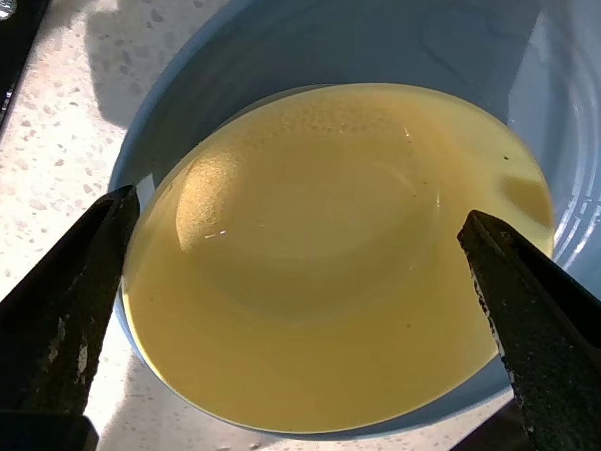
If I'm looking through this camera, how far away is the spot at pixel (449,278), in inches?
That's 6.1 inches.
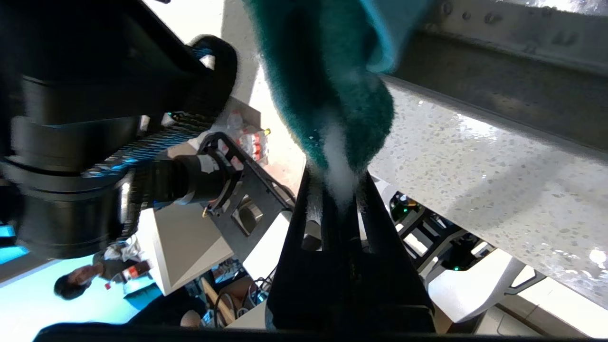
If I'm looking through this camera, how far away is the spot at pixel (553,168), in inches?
That's 8.3 inches.
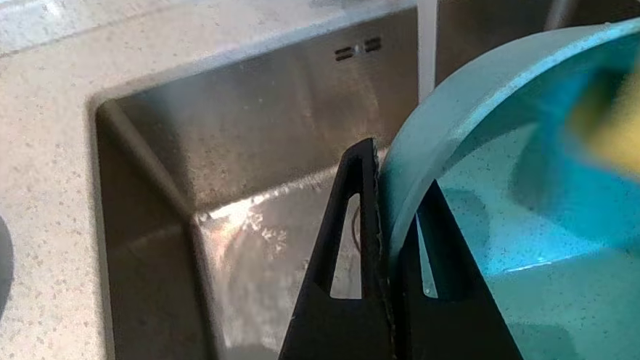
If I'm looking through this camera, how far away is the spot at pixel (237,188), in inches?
That's 22.3 inches.
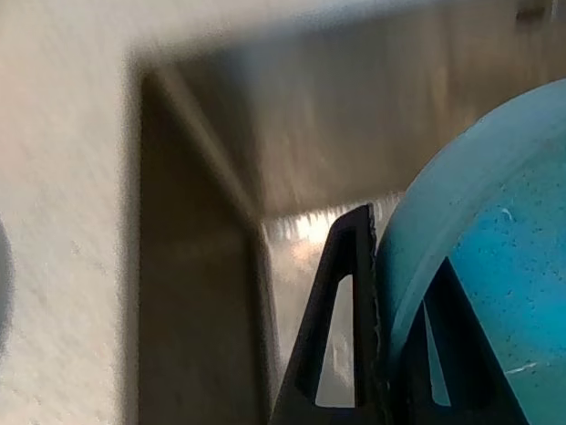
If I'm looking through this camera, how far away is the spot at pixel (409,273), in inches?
That's 3.5 inches.
